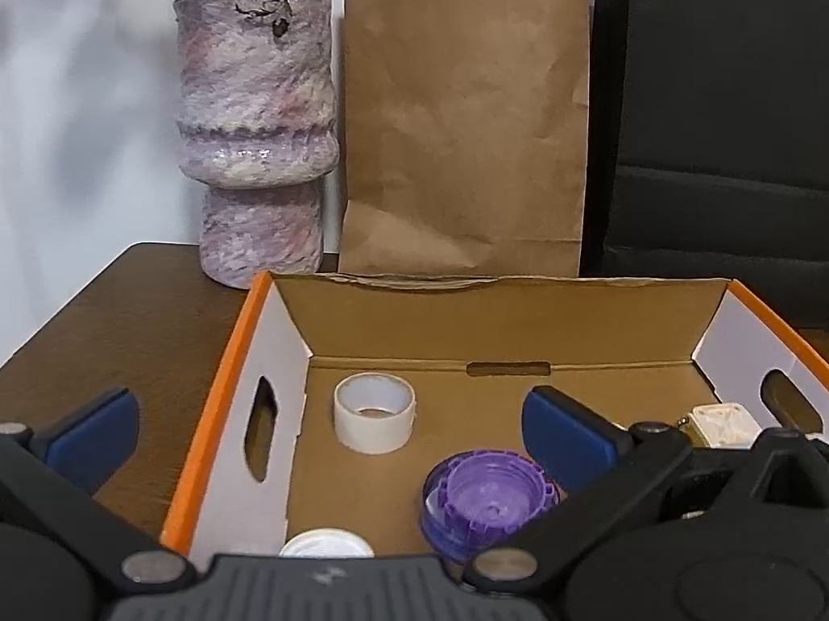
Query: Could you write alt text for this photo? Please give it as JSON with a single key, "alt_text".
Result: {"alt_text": "A robot gripper with blue pads reaches over an open cardboard box holding a few small items on a dark wooden table."}
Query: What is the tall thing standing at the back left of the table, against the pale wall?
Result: It is a glossy, mottled pink, white and purple vase-like piece with a small dark plant design near the top.
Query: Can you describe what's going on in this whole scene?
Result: A black gripper with blue finger pads hovers at the near side of an open, orange-edged cardboard box on a dark wooden table. Inside the box are a roll of white tape, a round purple item and a few pale objects. Behind it stand a mottled vase-like piece, a brown paper bag and something black that looks like a padded chair back.
